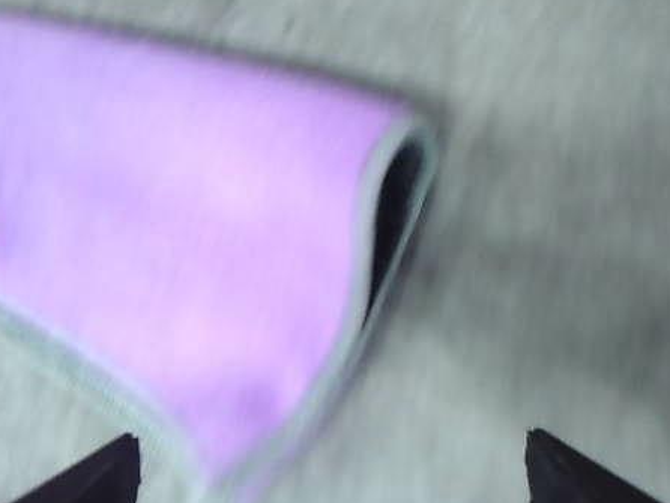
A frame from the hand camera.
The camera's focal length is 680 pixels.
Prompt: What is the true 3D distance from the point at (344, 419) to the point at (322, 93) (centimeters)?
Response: 8.9 cm

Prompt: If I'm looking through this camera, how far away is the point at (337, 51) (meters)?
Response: 0.198 m

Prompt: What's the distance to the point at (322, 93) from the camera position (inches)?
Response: 7.1 in

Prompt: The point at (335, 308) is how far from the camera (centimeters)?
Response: 17.8 cm

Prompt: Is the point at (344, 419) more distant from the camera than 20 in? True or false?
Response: false

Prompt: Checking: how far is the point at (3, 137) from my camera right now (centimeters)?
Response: 27.5 cm

